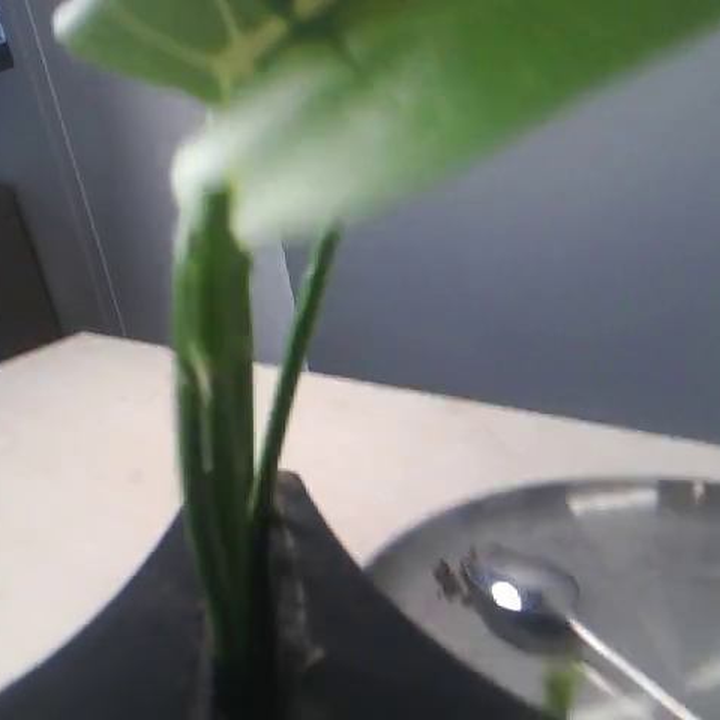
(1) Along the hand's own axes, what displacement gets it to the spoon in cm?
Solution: Right by 11.7 cm, down by 14.0 cm and forward by 14.9 cm
